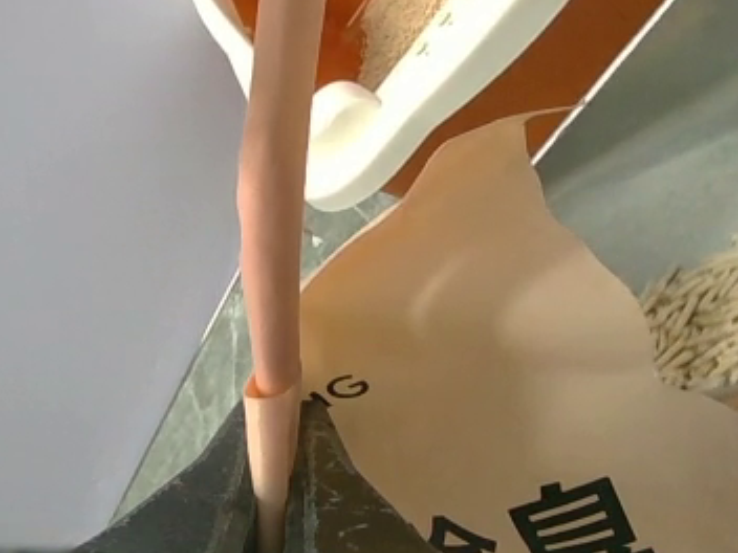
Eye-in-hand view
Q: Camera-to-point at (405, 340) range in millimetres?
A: Roughly 157 millimetres
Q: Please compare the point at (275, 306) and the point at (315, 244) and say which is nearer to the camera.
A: The point at (275, 306)
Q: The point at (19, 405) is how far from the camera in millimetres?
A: Roughly 672 millimetres
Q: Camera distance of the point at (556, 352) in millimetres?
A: Roughly 166 millimetres
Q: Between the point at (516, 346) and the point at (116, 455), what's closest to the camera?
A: The point at (516, 346)
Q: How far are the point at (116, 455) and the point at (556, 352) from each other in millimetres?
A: Roughly 638 millimetres
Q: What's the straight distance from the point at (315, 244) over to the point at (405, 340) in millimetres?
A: Roughly 462 millimetres
